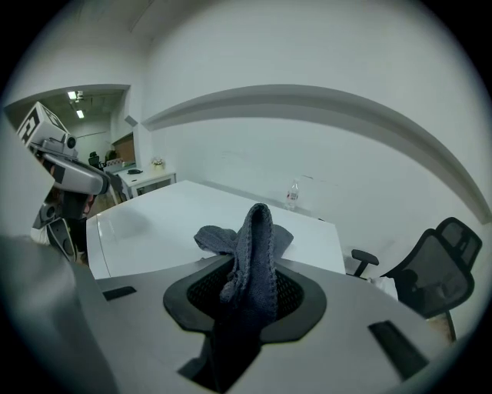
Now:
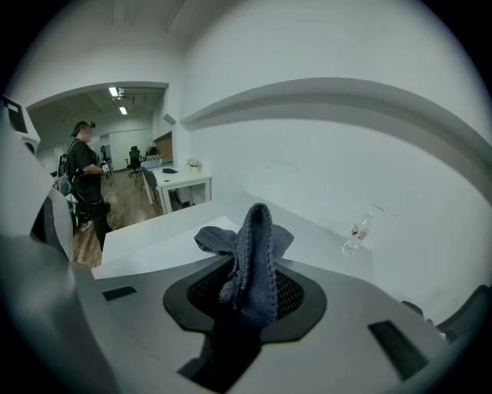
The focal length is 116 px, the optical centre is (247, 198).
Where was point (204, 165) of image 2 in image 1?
[167, 163]
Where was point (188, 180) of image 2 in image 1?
[154, 178]
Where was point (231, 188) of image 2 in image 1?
[194, 180]
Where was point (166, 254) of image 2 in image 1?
[156, 193]
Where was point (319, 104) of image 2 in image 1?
[257, 105]
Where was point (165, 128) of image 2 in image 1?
[125, 129]
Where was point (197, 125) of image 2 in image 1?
[159, 124]
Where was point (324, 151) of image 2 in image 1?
[261, 141]
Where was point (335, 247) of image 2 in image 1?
hidden
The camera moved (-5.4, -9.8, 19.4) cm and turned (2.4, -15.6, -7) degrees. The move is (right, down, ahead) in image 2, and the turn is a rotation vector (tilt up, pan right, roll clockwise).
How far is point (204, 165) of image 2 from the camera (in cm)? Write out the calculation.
In image 1: (167, 163)
Lens distortion: too large to triangulate
Estimated depth ≈ 142.3 cm
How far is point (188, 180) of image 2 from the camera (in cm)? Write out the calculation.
In image 1: (154, 178)
Lens distortion: too large to triangulate
Estimated depth ≈ 117.2 cm
